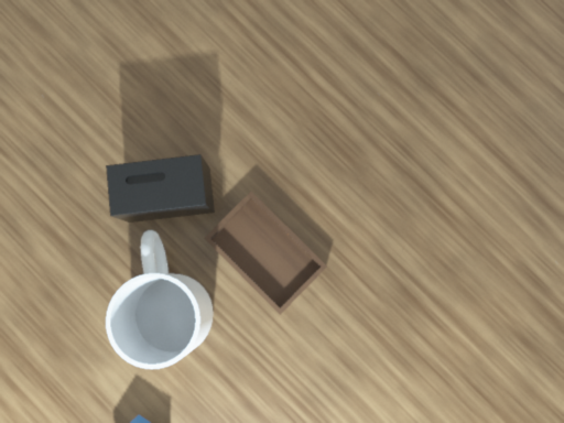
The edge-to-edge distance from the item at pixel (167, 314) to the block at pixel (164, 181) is 14 millimeters.
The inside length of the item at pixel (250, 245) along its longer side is 85 millimeters.
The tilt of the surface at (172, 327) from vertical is 90°.
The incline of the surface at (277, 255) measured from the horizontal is 0°.
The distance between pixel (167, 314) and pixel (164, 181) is 123 millimeters.
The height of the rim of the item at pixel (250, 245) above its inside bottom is 14 millimeters.
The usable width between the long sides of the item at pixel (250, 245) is 50 millimeters.
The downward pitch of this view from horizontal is 84°.
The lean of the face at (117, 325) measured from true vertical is 0°.
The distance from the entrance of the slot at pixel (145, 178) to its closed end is 4 millimeters.
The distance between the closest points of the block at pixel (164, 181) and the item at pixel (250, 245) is 12 millimeters.
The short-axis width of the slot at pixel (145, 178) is 7 millimeters.
